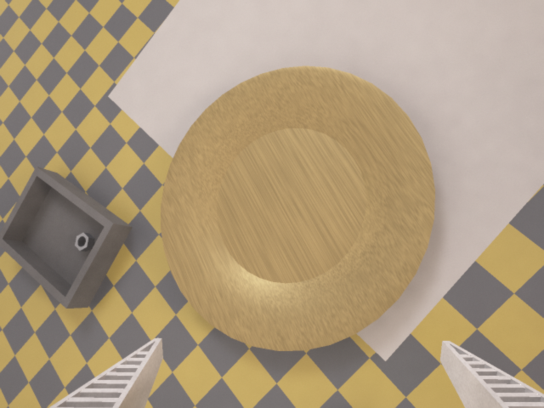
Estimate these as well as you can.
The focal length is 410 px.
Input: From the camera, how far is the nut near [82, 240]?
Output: 13.2 in.
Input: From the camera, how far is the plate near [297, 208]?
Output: 10.8 in.
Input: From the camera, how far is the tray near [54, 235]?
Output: 13.8 in.
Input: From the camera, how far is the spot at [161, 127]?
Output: 13.1 in.
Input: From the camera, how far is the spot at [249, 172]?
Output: 11.5 in.
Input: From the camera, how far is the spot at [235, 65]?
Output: 12.5 in.
